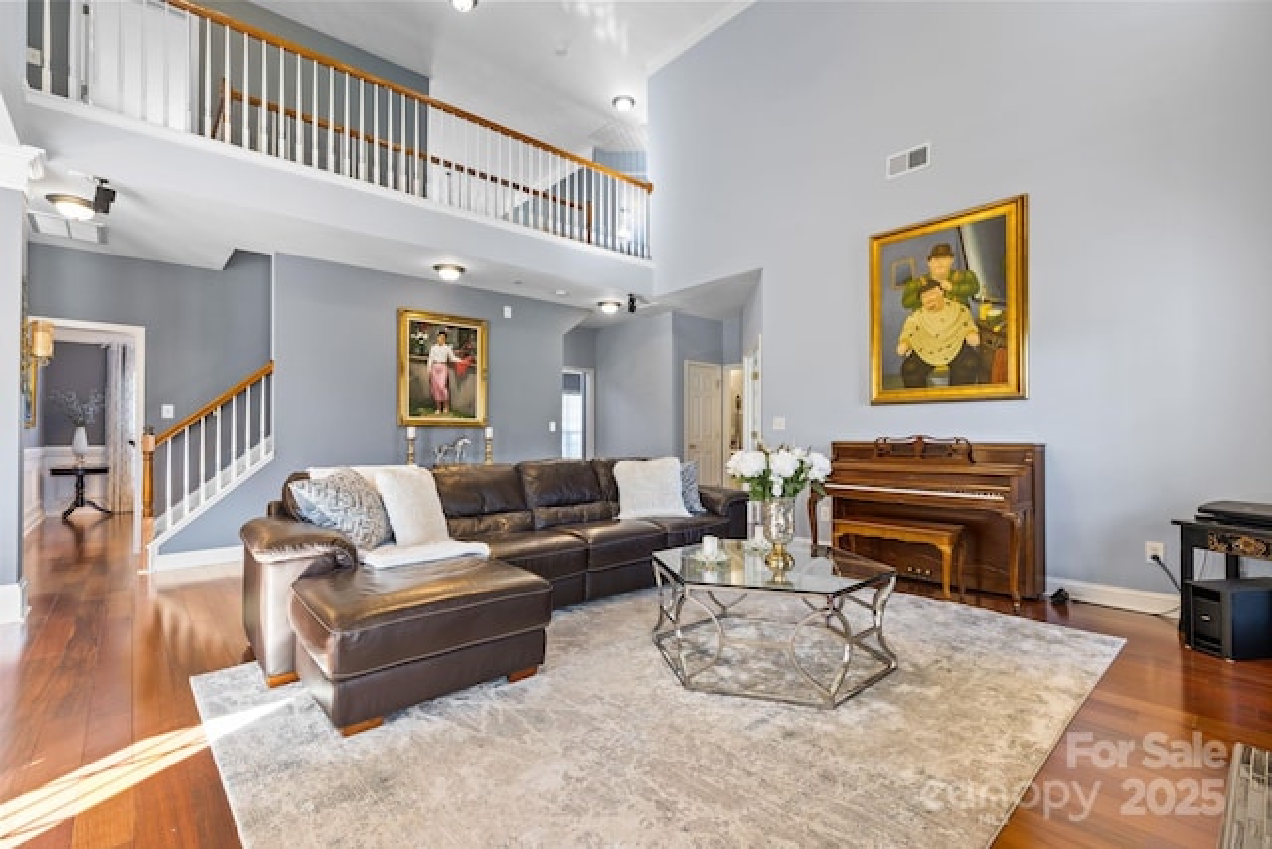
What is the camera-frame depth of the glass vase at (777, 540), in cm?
281.8
